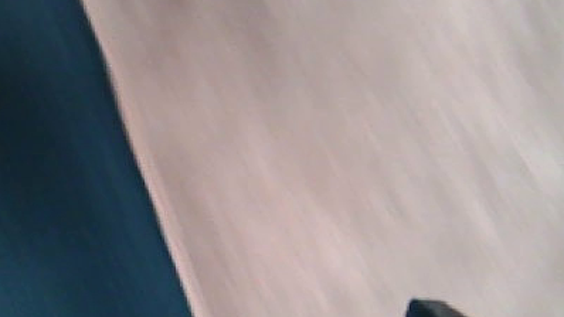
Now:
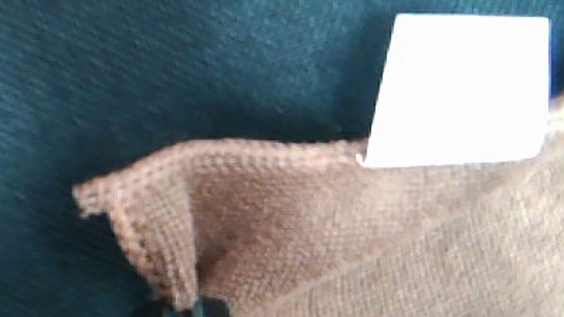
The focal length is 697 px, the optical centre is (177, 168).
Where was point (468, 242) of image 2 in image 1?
out of view
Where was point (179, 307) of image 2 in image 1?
on the gripper
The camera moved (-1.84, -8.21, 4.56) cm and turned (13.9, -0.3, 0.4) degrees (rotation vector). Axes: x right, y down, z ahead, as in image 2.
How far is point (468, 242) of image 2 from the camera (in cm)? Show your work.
Match in image 1: out of view, so can't triangulate
Estimated depth ≈ 15.8 cm
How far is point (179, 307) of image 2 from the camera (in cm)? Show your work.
Match in image 1: it moves with the camera, so can't triangulate
Estimated depth ≈ 11.4 cm
